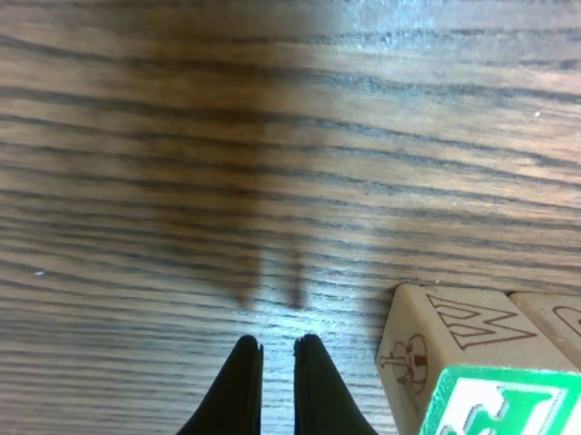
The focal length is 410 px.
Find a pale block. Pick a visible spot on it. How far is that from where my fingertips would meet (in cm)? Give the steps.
Where the fingertips would meet: pixel (270, 358), depth ≈ 9.5 cm
Pale block: pixel (479, 380), depth ≈ 7.9 cm
Forward = object depth - fingertip depth = 7.9 - 9.5 = -1.6 cm
Right of the fingertips ≈ 4.1 cm
Down from the fingertips ≈ -0.1 cm
Straight-line distance = √(forward² + right² + down²) = √((-1.6)² + 4.1² + (-0.1)²) = 4.4 cm
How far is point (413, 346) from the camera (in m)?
0.091
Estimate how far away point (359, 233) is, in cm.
10.0
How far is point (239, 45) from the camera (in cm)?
8.4
